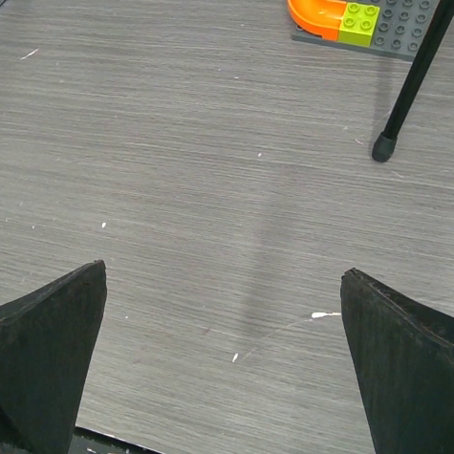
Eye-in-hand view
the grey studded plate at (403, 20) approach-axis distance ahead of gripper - 13.1 inches
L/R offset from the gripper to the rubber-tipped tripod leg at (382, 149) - right: 5.7 inches
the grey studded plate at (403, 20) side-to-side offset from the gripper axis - right: 6.9 inches
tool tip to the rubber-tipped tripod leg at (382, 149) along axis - 8.3 inches
